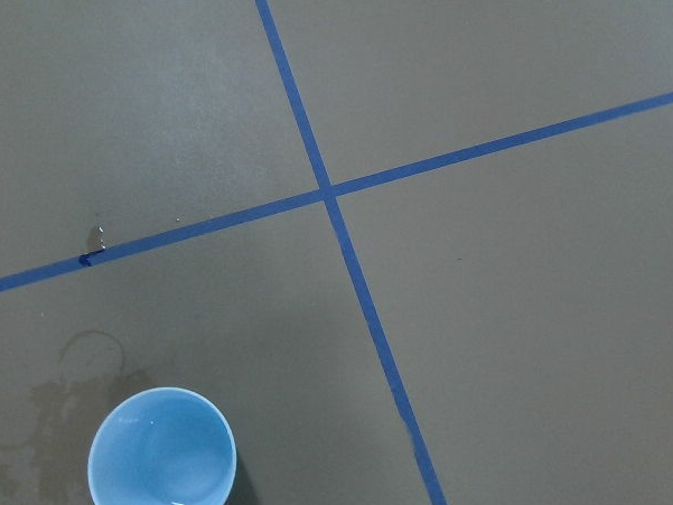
Pick the farther one: pixel 332,428 or pixel 578,91. pixel 578,91
Which has the lower depth value, pixel 203,499 or pixel 92,151? pixel 203,499
What's the distance to pixel 581,296 from the camera position in cm? Roughly is fine. 41
Please tell me the depth of pixel 316,364 as seen from the camera. Answer in cm. Roughly is fine. 38
If you stretched a string from pixel 203,499 straight to pixel 581,296, how long would it be in cm? Roughly is fine. 32
How much is the distance from pixel 578,91 to pixel 181,43 in cm? Roughly is fine. 35
In this picture, how far from the camera is pixel 181,43 in cm? Roughly is fine. 44
